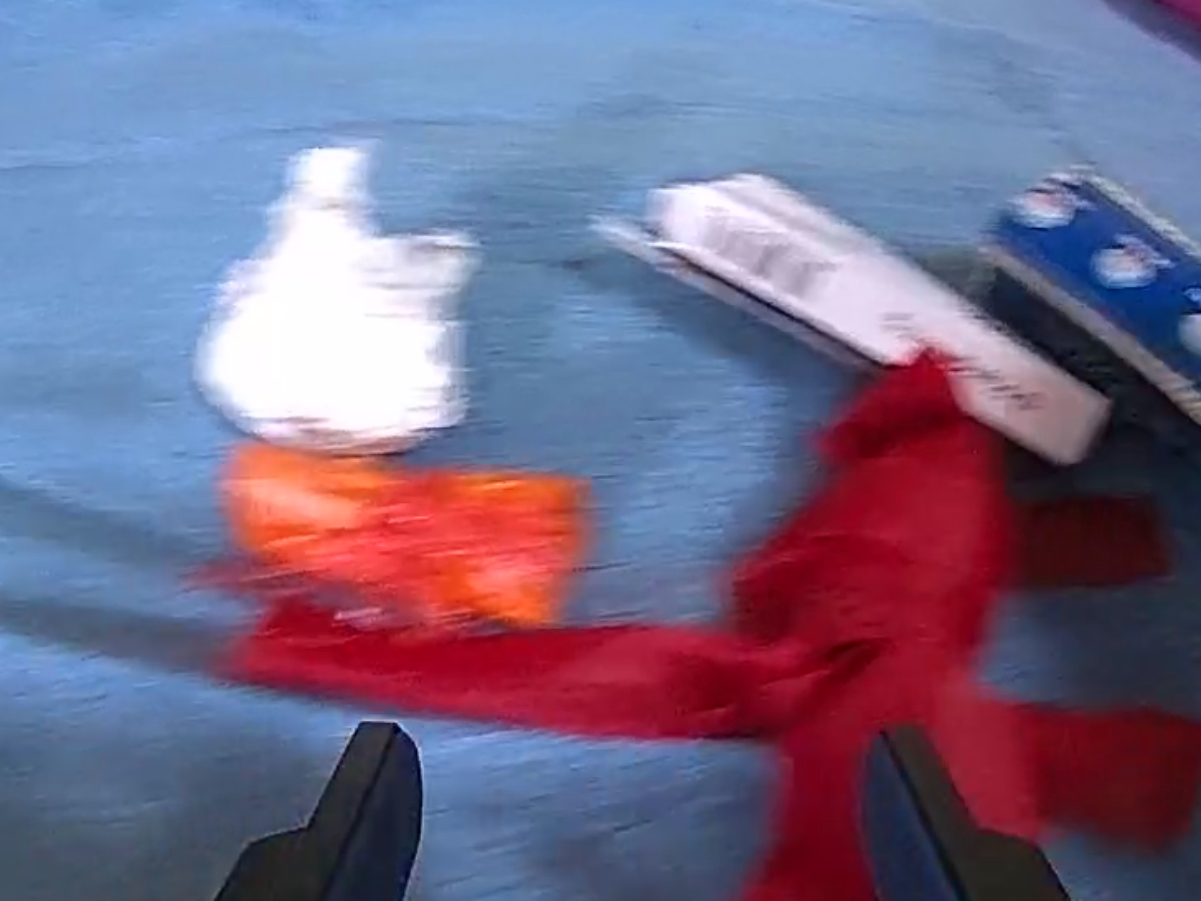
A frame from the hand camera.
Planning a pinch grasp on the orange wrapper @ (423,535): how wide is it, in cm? 3.0 centimeters
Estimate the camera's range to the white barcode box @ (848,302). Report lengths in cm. 21.2 centimeters
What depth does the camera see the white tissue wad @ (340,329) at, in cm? 18.6 centimeters
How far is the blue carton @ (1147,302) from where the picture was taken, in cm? 18.7 centimeters
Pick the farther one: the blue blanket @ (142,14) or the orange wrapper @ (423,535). the blue blanket
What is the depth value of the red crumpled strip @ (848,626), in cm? 16.4 centimeters
